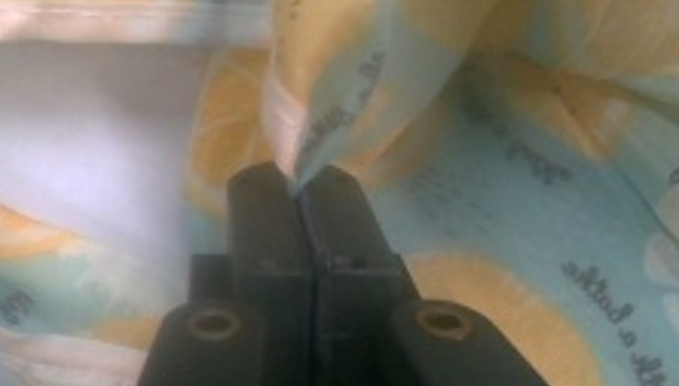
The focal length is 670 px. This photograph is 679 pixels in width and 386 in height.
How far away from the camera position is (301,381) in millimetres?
86

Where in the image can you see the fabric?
(289, 142)

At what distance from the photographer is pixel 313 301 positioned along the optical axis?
8.6 centimetres

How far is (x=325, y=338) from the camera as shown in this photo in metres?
0.084

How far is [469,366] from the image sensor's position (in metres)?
0.071
